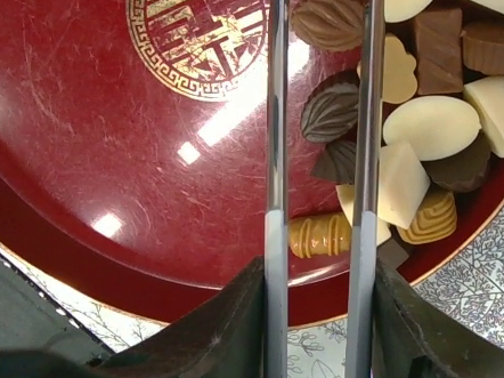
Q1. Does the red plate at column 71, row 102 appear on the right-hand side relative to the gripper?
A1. no

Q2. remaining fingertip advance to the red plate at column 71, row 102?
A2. 0.107 metres

